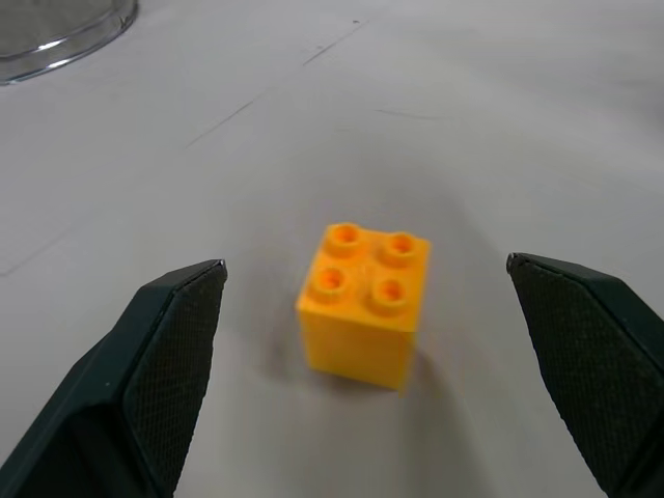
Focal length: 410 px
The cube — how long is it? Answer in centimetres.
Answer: 4.6 centimeters
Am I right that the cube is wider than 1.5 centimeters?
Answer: yes
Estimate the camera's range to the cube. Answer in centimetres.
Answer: 10.7 centimeters
